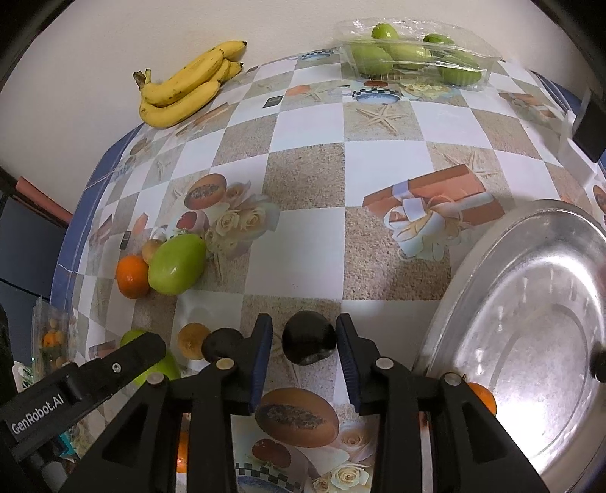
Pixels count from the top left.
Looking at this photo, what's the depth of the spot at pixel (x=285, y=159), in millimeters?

182mm

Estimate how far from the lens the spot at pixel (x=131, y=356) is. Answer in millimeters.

92mm

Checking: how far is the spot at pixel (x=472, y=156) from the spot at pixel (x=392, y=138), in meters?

0.069m

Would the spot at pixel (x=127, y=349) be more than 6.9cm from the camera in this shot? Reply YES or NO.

YES

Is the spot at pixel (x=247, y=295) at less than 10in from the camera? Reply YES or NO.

YES

